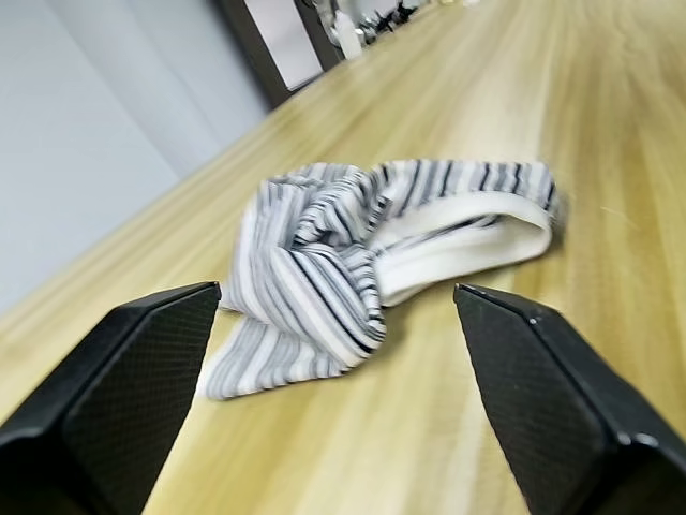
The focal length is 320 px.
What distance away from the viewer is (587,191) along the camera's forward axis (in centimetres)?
19.0

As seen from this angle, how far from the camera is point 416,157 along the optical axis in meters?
0.335

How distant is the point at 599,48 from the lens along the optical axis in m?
0.349

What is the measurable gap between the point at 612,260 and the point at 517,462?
0.129m

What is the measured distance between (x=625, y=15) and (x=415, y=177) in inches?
17.87

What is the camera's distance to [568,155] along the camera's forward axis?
0.742 ft

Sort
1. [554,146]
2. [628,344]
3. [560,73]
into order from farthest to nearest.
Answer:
[560,73], [554,146], [628,344]

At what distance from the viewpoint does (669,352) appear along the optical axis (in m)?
0.111

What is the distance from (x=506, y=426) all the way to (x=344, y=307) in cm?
10.5

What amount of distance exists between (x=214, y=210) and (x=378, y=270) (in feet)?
1.401

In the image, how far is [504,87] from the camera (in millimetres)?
382

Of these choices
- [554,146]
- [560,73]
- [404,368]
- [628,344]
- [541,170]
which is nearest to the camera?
[628,344]

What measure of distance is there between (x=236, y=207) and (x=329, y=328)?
37.6 cm

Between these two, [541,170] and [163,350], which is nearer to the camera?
[163,350]

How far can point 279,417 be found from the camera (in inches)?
6.42

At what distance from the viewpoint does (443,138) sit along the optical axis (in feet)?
1.129

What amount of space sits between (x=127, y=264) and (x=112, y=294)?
9.8 centimetres

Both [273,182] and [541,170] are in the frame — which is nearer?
[541,170]

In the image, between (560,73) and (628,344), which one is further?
(560,73)

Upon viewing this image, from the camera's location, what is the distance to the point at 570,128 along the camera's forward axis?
0.251m

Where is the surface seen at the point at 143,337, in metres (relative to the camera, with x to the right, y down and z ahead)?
(-0.039, 0.012, 0.063)

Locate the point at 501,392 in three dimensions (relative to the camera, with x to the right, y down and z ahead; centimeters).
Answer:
(3.5, 2.6, 7.3)

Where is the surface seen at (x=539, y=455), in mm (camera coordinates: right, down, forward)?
(35, 33, 59)
